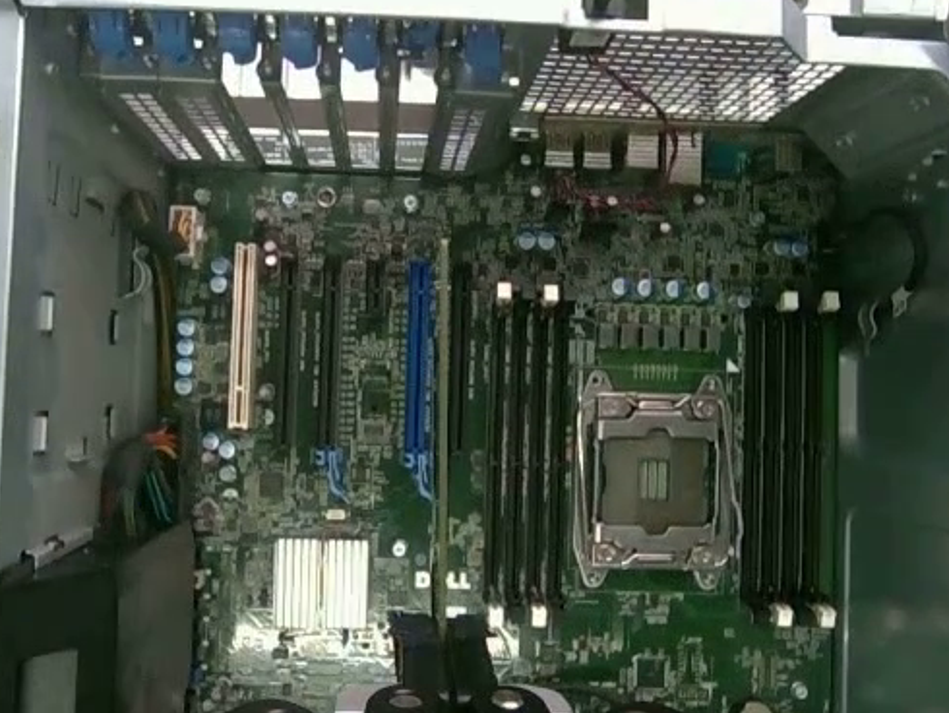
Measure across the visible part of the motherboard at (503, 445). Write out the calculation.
Real span: about 30.8 cm
Opposite edges: (183, 445), (827, 445)
Span in the image = 827 - 183 = 644 px
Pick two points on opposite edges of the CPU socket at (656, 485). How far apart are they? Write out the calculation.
Real span: about 8.3 cm
Opposite edges: (656, 394), (656, 568)
Span in the image = 568 - 394 = 174 px
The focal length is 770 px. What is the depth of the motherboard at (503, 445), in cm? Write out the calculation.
Depth = focal length * real span / span in the image = 770 * 30.8 / 644 = 36.8 cm
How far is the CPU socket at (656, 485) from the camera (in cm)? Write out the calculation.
Depth = focal length * real span / span in the image = 770 * 8.3 / 174 = 36.7 cm
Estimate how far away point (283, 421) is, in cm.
35.7
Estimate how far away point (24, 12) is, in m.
0.221
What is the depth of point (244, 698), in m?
0.358
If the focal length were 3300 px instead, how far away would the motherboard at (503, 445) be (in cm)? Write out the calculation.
Depth = focal length * real span / span in the image = 3300 * 30.8 / 644 = 157.8 cm
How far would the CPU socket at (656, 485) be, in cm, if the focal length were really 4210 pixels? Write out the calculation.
Depth = focal length * real span / span in the image = 4210 * 8.3 / 174 = 200.8 cm
